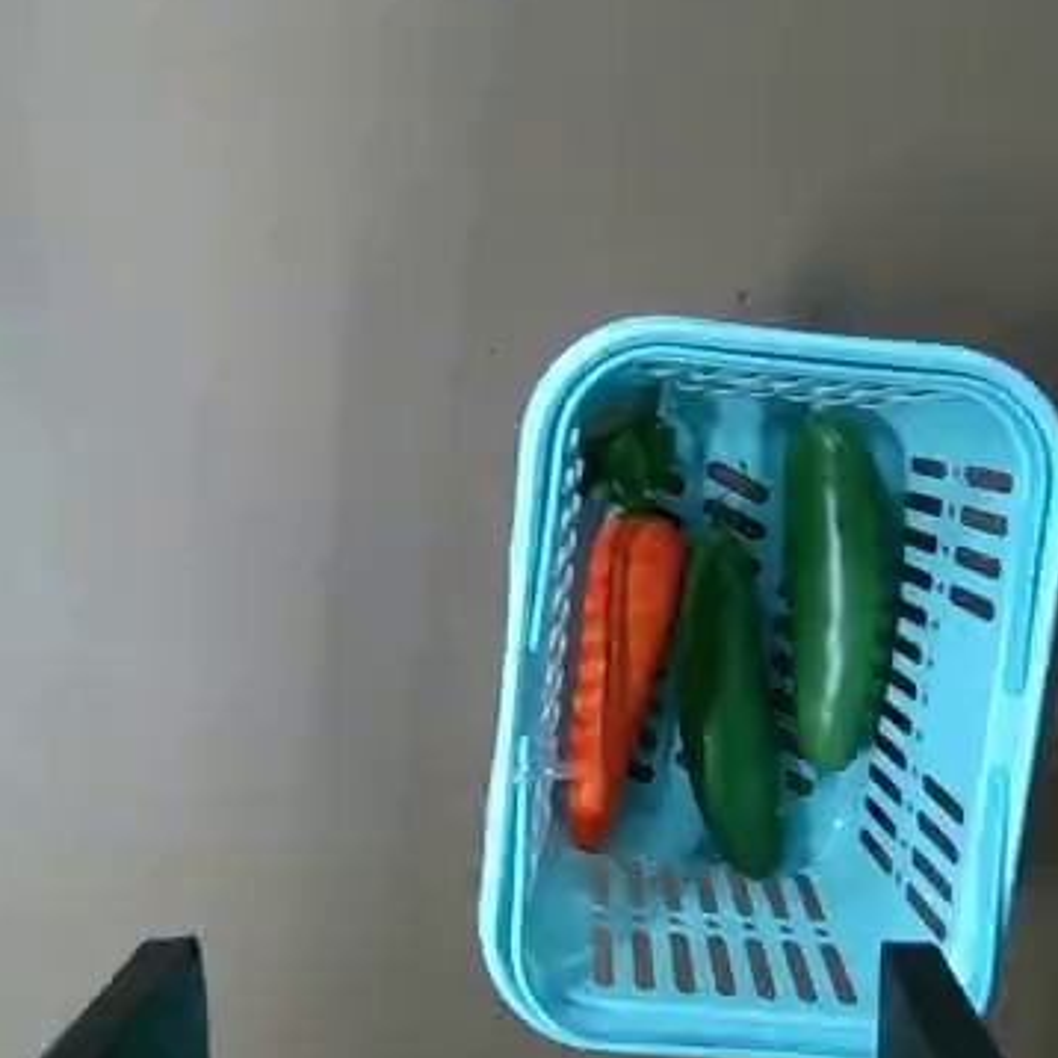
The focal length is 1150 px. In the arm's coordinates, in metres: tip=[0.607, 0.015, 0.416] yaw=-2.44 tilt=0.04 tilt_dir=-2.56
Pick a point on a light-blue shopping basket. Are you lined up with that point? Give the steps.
Light-blue shopping basket: pixel (536, 693)
Spot straight below the gripper: (568, 578)
Error right in the image: about -0.012 m
Error up in the image: about -0.030 m
Image right, in the arm's axes = (cos(yaw), sin(yaw)) = (cos(-2.44), sin(-2.44)) = (-0.764, -0.645)
Image up, in the arm's axes = (-sin(yaw), cos(yaw)) = (0.645, -0.764)
Move = error right * image right + error up * image up = -0.012 * (-0.764, -0.645) + (-0.030) * (0.645, -0.764) = (-0.010, 0.031) m
Goal = tip + move = (0.607, 0.015) + (-0.010, 0.031) = (0.597, 0.046) m
Length of the move = sqrt((-0.010)^2 + 0.031^2) = 0.033 m
Lined up (within 0.02 m)? 0.033 >= 0.02, so no
